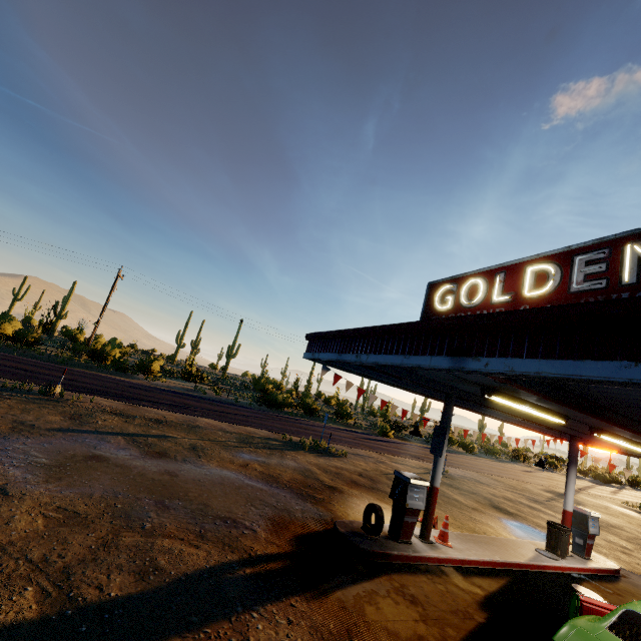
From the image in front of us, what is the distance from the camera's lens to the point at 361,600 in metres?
5.49

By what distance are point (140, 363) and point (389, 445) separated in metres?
21.0

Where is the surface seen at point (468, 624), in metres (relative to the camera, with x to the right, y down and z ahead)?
(2.61, 5.38, 5.67)

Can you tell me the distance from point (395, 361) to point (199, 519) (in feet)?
17.2

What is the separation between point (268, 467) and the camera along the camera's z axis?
11508 millimetres

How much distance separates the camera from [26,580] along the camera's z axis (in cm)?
402

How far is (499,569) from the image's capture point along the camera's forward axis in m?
8.49

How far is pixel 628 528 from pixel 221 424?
24.1 meters

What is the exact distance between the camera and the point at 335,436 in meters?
22.4

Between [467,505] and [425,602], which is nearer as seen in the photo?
[425,602]

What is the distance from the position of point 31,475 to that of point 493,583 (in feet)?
34.5

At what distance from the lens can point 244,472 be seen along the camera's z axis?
10359 millimetres

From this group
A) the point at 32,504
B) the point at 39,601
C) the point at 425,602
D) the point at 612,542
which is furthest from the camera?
the point at 612,542

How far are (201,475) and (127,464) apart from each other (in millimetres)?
1932

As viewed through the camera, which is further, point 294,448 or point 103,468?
point 294,448

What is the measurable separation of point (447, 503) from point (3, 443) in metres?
15.0

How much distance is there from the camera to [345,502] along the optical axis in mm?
10172

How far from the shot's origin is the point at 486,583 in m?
7.46

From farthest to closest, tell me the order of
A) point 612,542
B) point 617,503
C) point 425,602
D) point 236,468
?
point 617,503 > point 612,542 > point 236,468 > point 425,602

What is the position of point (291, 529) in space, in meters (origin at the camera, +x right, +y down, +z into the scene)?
(-0.67, 4.89, 7.50)

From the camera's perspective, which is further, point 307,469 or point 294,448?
point 294,448

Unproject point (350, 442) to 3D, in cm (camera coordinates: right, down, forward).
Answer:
(197, 813, 2141)

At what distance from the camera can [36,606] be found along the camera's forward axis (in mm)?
3693
